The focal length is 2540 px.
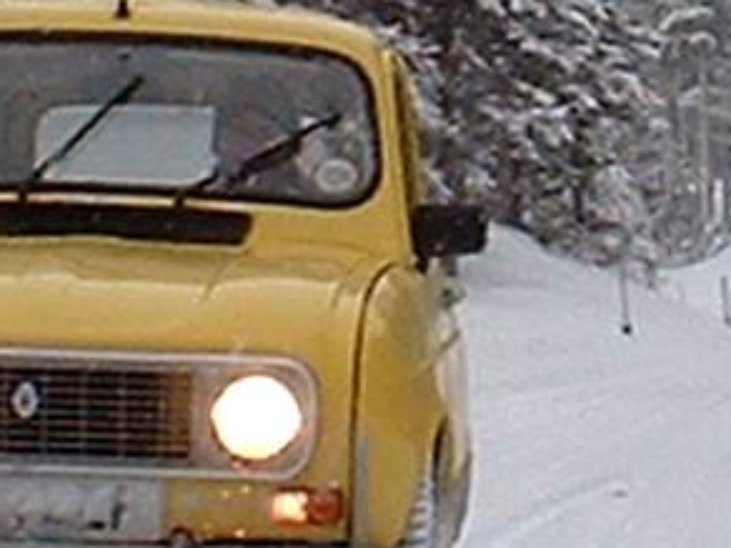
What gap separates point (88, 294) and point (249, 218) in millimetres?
1065

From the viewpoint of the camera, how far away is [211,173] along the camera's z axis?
7171 millimetres

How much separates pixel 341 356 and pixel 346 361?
2 cm

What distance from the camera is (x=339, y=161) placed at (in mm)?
7351

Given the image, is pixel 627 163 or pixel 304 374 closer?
pixel 304 374

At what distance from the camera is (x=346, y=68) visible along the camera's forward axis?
7.58m

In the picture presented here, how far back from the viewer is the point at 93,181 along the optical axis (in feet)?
23.2

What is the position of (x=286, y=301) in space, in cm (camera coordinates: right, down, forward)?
(-19, 6, 600)

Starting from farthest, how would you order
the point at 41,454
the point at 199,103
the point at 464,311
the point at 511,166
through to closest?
the point at 511,166 > the point at 464,311 > the point at 199,103 > the point at 41,454

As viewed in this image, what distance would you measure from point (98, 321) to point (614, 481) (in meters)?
8.91

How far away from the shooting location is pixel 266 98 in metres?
7.39

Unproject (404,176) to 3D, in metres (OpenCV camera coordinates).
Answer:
(0.11, -0.29, 7.43)

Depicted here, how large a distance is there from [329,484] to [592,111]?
3604cm

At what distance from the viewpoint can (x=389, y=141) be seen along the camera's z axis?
747 centimetres

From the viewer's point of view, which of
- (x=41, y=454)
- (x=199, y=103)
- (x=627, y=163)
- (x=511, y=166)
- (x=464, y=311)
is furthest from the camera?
(x=627, y=163)

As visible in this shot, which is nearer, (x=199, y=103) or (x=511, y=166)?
(x=199, y=103)

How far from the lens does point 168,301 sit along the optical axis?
595 centimetres

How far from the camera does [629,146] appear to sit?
5507 centimetres

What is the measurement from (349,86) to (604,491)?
6.60 meters

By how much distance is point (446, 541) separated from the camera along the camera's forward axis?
7.39 metres

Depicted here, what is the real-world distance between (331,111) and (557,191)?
36.2m

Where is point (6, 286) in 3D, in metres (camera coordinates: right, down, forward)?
(-0.84, 0.03, 5.96)

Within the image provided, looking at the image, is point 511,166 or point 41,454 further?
point 511,166
